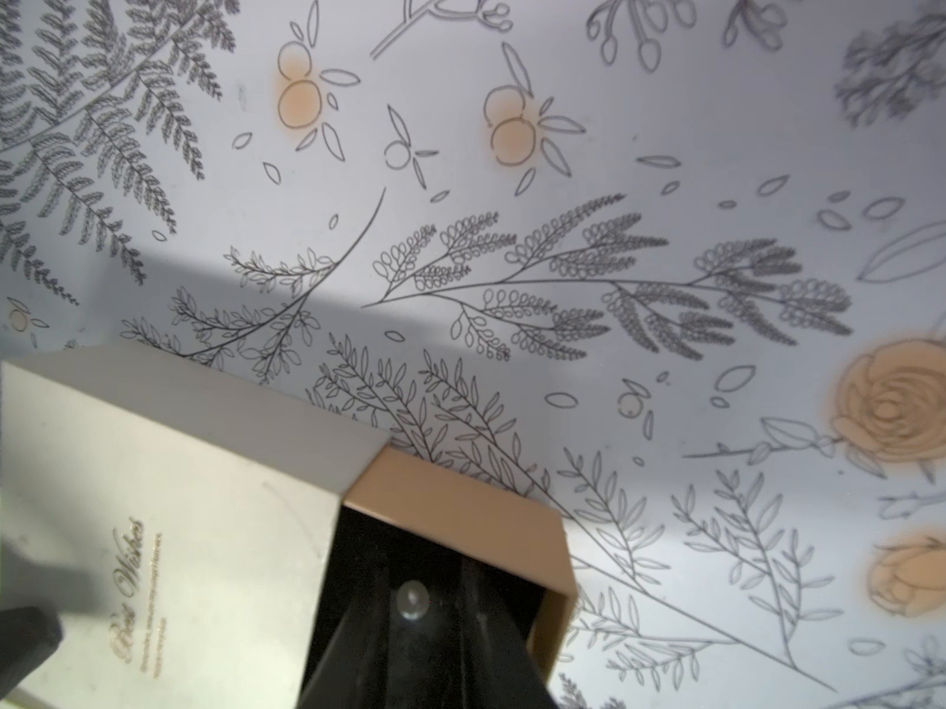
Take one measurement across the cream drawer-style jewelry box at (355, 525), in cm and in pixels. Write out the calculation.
Physical span ≈ 14.9 cm
Opposite edges: (1, 525), (561, 525)
Span in pixels = 561 − 1 = 560 px
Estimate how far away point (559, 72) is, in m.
0.092
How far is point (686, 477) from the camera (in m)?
0.100
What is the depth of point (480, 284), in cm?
10.4
